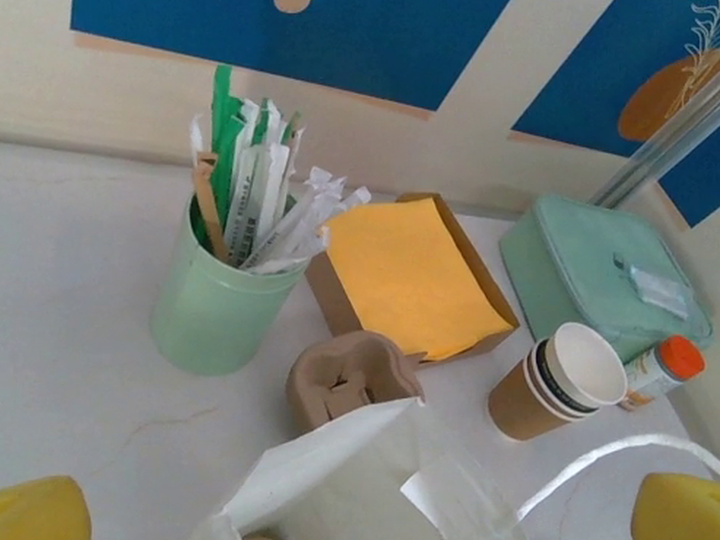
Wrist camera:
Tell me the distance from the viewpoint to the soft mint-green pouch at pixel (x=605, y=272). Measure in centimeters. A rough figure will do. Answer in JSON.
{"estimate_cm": 75}
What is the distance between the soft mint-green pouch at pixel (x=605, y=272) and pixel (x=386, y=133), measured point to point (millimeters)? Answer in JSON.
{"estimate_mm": 337}
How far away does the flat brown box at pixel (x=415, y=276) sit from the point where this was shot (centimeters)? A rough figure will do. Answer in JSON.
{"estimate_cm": 66}
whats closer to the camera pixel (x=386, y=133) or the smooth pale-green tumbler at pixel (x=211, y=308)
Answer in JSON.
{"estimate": "smooth pale-green tumbler at pixel (x=211, y=308)"}
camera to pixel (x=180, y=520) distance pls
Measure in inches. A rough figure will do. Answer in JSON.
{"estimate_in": 17}
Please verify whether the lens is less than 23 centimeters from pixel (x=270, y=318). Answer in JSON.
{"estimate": false}
